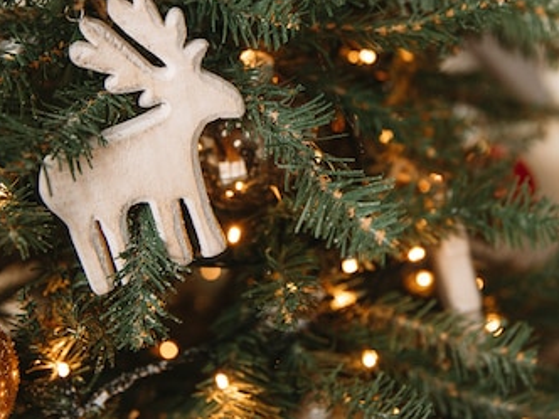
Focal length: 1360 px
[request] Determine the physical width of the deer leg at (95,254).
[reply] 1cm
[request] How long is the deer antler at (113,59) from one end to the other?
[reply] 3cm
